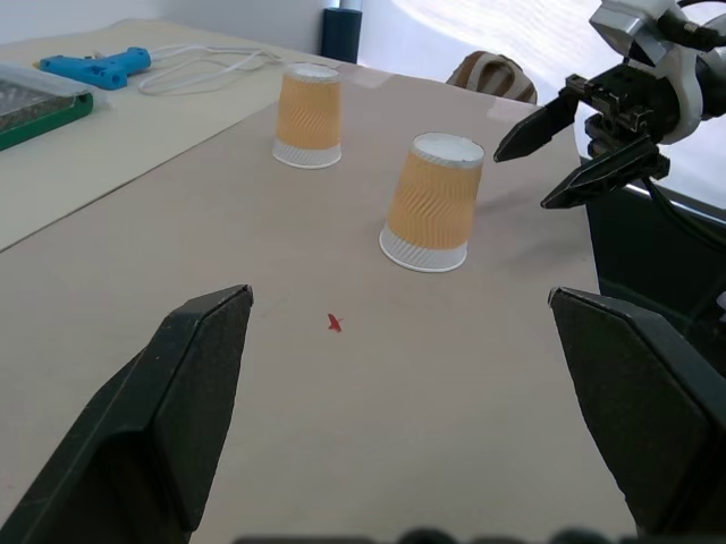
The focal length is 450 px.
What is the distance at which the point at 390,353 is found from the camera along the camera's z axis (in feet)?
0.833

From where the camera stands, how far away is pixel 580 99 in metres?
0.354

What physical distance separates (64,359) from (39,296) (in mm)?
57

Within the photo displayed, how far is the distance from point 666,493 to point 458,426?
0.162 meters

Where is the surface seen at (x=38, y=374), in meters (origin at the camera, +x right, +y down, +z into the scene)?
(-0.158, 0.051, 0.215)

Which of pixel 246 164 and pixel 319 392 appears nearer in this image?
pixel 319 392

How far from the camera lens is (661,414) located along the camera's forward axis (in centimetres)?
6.5

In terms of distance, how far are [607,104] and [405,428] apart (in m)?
0.280

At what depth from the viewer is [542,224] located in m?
0.390

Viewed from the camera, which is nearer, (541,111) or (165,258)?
(165,258)

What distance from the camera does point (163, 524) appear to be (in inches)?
2.56

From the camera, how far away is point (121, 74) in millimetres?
532

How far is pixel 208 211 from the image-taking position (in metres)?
0.346

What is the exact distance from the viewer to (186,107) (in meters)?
0.511

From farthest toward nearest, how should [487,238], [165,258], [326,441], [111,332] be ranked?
1. [487,238]
2. [165,258]
3. [111,332]
4. [326,441]

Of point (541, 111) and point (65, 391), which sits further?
point (541, 111)

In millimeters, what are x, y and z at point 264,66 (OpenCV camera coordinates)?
(-147, -310, 675)

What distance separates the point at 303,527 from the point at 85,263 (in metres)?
0.215

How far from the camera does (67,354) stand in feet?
0.744

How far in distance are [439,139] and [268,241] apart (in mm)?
141

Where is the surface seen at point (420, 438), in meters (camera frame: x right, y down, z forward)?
(0.027, 0.080, 0.212)

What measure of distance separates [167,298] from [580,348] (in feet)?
0.785

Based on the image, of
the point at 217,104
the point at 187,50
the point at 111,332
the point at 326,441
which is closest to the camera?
the point at 326,441
